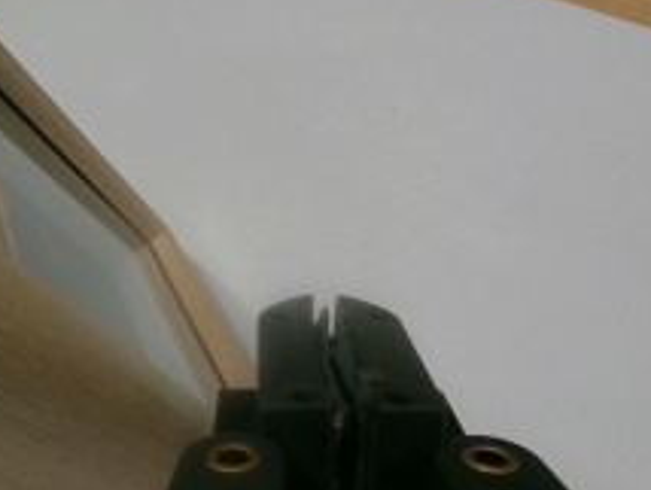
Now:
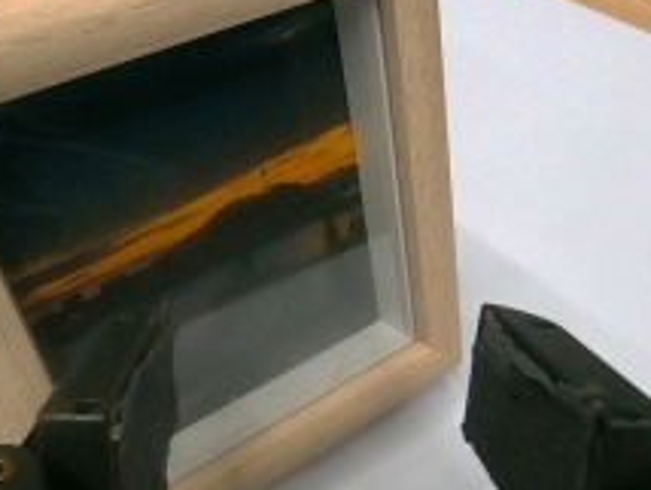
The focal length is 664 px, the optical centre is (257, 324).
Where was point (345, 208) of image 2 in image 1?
moved
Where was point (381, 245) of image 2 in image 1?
moved
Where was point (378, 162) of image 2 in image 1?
moved
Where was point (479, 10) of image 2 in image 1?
[431, 5]
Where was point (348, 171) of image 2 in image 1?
moved
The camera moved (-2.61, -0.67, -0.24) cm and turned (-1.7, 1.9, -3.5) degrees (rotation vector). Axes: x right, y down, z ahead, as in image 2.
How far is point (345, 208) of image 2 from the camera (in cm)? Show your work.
Match in image 1: it moved, so can't triangulate
Depth by eye ≈ 15.6 cm
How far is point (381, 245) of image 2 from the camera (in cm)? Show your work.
Match in image 1: it moved, so can't triangulate
Depth by eye ≈ 16.7 cm
